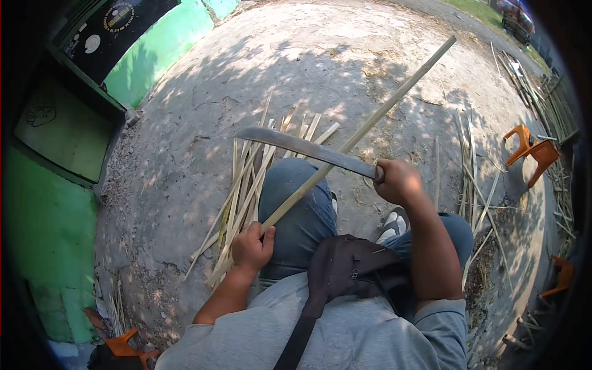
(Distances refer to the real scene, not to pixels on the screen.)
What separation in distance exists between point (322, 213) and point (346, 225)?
392 millimetres

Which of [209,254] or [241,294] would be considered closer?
[241,294]

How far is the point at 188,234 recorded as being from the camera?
2.678 feet

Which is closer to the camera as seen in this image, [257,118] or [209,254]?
[209,254]

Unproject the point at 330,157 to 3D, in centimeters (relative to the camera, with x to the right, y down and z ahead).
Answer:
(6.4, -6.0, 35.7)

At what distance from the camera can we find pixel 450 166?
28.87 inches

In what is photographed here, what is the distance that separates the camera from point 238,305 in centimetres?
33.3

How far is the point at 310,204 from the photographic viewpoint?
0.408 metres

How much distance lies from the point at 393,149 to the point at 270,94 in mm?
723

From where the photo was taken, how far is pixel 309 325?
201 millimetres

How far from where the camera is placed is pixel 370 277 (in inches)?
11.39

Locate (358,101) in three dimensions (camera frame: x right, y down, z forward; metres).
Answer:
(0.333, -0.476, 0.920)

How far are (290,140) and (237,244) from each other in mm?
249

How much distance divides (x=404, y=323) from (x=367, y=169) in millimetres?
312

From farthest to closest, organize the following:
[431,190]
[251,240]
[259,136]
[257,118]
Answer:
[257,118], [431,190], [251,240], [259,136]

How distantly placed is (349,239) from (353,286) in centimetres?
14.9

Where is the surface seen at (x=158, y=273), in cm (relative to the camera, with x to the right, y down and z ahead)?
(-79.4, 48.4, 79.0)

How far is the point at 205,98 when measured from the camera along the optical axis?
42.96 inches

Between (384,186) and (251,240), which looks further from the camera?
(251,240)

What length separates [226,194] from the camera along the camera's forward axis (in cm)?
85.8

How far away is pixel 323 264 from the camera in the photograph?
31.7cm

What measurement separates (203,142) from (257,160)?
0.396 metres

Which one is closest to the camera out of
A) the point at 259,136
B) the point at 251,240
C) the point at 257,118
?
the point at 259,136
